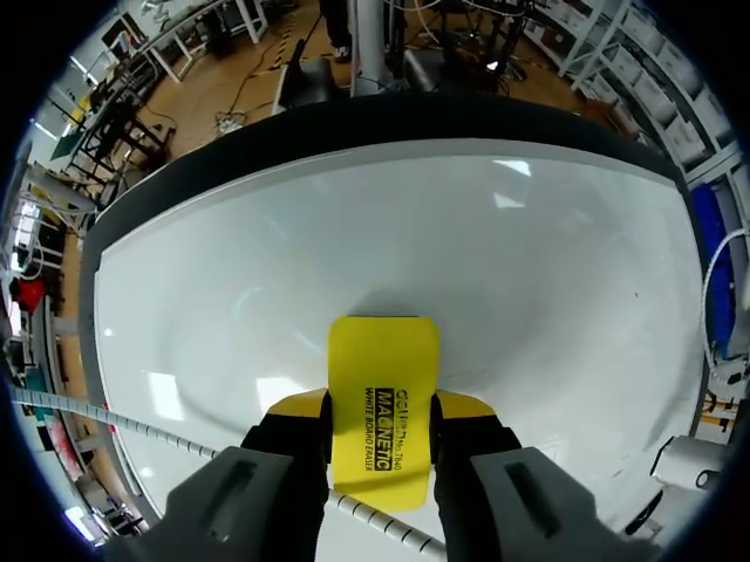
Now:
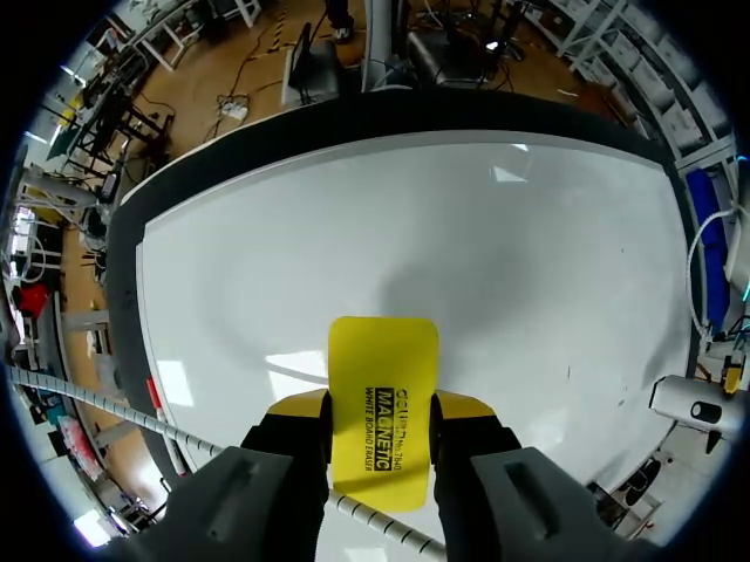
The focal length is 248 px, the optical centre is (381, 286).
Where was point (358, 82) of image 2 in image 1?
[346, 96]
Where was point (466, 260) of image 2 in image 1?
hidden
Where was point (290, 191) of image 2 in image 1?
[204, 234]
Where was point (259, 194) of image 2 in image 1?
[179, 237]
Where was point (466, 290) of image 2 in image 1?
hidden
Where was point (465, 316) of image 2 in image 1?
hidden
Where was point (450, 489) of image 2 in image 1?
on the gripper
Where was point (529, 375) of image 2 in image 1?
hidden
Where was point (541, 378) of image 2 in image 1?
hidden
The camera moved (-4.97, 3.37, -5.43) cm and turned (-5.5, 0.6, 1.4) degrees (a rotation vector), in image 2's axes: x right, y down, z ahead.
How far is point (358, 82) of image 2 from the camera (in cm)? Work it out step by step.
Match in image 1: (346, 96)
Lens distortion: too large to triangulate
Estimated depth ≈ 62.5 cm
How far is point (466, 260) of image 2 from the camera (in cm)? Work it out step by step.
Match in image 1: hidden, so can't triangulate
Estimated depth ≈ 18.3 cm
